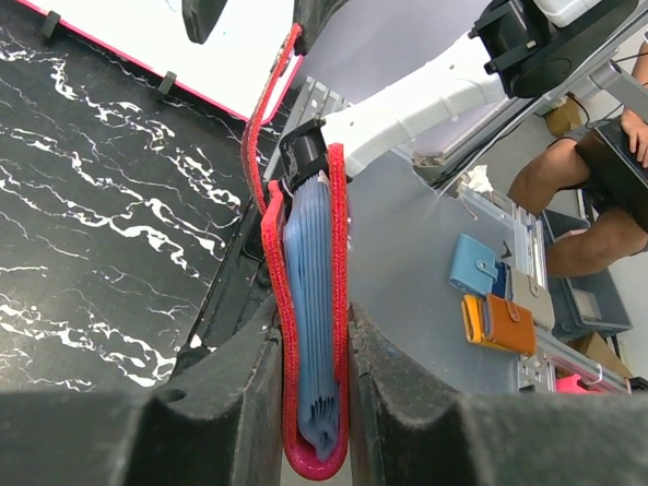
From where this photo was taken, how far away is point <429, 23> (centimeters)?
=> 70.6 cm
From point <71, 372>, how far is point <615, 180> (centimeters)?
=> 133.1 cm
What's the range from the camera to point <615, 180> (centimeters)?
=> 125.0 cm
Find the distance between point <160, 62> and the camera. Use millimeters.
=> 626 mm
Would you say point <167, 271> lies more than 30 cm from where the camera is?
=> Yes
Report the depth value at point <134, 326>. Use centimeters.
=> 49.0 cm
